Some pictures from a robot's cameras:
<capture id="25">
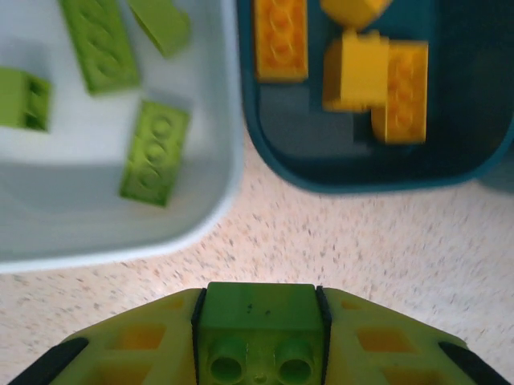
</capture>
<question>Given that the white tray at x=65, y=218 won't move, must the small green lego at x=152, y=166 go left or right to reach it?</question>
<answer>left</answer>
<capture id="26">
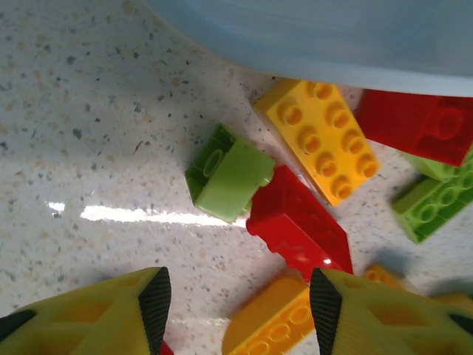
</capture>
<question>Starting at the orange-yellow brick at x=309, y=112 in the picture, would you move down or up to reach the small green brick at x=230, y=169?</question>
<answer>down</answer>
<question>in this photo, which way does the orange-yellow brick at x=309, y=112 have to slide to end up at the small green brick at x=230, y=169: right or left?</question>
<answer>left</answer>
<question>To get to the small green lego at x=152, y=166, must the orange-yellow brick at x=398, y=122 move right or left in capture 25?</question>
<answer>left</answer>
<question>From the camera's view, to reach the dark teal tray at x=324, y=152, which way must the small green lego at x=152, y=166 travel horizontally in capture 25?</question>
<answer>right</answer>
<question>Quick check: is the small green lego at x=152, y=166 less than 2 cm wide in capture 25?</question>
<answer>no</answer>
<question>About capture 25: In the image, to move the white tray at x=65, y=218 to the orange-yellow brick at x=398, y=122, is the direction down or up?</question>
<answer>up</answer>
